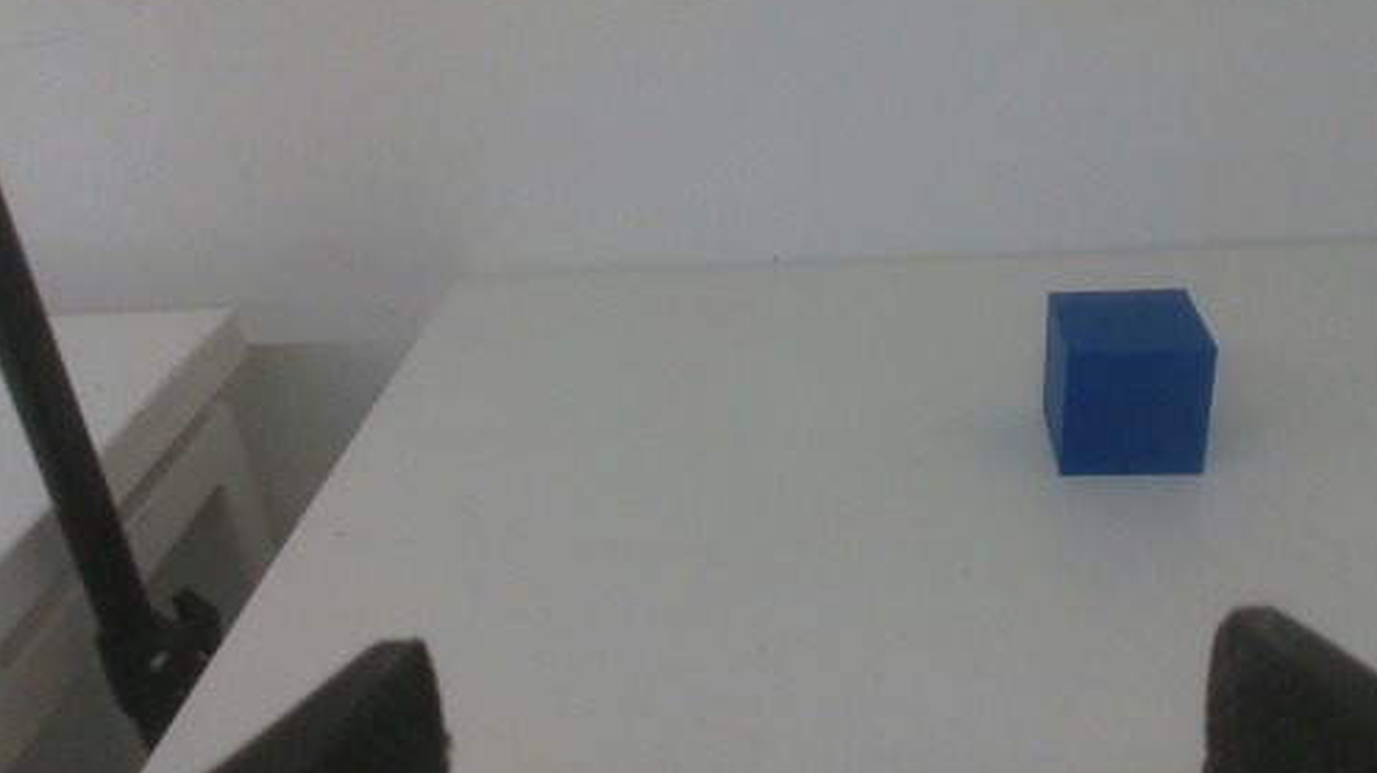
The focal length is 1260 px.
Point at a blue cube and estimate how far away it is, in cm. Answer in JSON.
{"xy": [1128, 379], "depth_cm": 44.3}
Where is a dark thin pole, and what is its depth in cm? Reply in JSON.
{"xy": [31, 371], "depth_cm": 41.9}
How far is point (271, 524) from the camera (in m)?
0.737
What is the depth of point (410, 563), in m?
0.441
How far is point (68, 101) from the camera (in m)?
0.622
